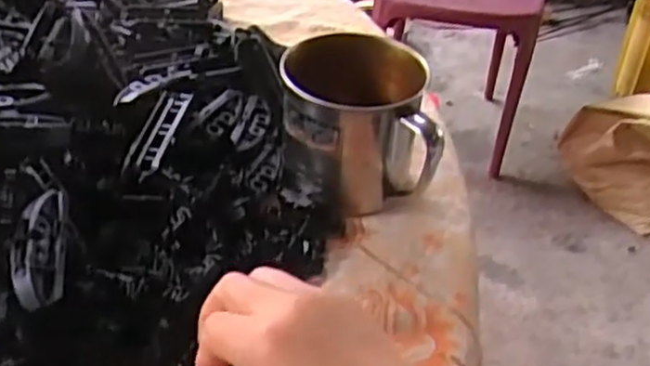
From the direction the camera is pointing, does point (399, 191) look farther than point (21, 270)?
Yes

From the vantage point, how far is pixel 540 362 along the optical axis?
1.165 metres

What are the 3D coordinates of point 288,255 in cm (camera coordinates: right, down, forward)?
(-2.2, 4.3, 42.8)

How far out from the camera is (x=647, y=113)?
1221mm

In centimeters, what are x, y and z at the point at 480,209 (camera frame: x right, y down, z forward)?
(31.4, 5.4, 147.4)

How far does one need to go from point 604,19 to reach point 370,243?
1396 millimetres

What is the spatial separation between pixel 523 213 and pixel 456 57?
1.639 ft

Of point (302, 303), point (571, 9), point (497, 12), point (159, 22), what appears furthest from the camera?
point (571, 9)

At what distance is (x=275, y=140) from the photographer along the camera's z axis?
1.652 ft

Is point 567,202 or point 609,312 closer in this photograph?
point 609,312

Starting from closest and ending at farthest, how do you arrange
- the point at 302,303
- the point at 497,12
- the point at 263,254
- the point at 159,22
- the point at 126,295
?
the point at 302,303 → the point at 126,295 → the point at 263,254 → the point at 159,22 → the point at 497,12

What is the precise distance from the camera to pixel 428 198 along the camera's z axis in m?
0.490

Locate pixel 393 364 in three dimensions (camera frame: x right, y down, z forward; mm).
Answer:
(30, 81, 323)

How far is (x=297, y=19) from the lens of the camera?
0.668 metres

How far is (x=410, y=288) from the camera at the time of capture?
432 millimetres

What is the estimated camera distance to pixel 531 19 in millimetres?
1280

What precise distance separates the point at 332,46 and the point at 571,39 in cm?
134.9

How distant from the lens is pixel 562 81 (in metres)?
1.608

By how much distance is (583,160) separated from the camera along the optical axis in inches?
52.58

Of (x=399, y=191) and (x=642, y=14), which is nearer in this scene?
(x=399, y=191)

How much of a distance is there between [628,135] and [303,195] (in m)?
0.938

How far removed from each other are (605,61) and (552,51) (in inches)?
6.19

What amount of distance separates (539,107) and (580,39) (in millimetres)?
218
